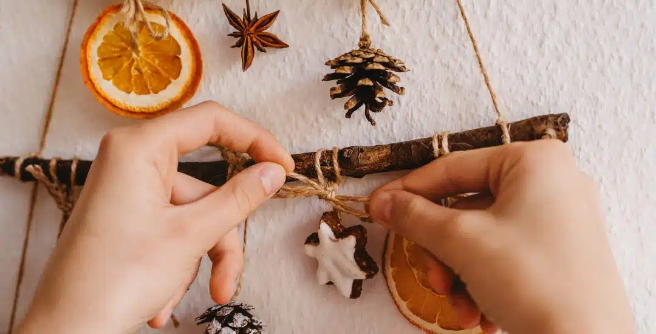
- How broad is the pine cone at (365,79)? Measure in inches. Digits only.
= 1.7
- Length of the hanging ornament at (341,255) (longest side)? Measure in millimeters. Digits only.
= 48
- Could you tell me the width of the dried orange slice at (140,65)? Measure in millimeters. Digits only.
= 64
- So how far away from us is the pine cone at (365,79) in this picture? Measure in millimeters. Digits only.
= 243
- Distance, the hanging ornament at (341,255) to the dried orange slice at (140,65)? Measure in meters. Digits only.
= 0.161
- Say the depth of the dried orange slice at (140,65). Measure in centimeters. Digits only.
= 29.2
